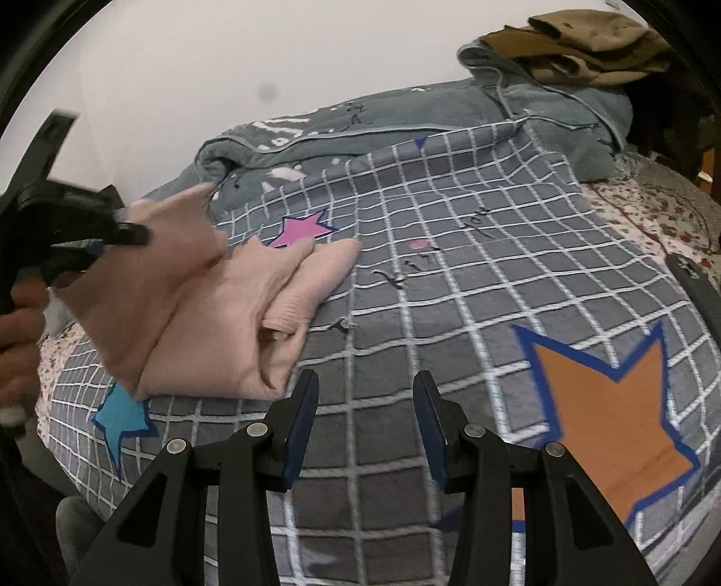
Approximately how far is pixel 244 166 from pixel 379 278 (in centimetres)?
45.3

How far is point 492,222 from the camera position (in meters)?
0.298

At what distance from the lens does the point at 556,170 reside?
32.4 centimetres

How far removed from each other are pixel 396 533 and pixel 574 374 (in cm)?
13.2

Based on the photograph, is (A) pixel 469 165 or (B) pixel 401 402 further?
(A) pixel 469 165

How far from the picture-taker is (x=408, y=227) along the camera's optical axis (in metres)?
0.325

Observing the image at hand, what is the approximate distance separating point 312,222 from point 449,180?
0.768 ft

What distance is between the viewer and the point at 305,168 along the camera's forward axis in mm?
468

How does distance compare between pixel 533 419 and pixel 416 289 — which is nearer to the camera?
pixel 533 419

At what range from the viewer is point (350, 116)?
0.476m

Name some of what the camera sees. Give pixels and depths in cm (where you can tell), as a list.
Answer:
- teal star [126,414]
- grey blanket [405,121]: 41.6 cm
- pink star [302,227]: 40.8 cm
- ribbed cuff [288,315]: 20.7 cm
- grid sheet [450,270]: 23.5 cm

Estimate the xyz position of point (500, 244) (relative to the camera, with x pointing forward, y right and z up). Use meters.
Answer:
(0.253, 0.136, 0.063)

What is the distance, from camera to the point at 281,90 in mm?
649

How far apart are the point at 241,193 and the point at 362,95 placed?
503 millimetres

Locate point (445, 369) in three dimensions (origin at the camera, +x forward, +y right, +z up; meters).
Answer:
(0.156, 0.047, -0.037)

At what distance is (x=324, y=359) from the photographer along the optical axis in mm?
188

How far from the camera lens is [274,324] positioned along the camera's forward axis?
0.198 metres

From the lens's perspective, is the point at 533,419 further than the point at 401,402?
No
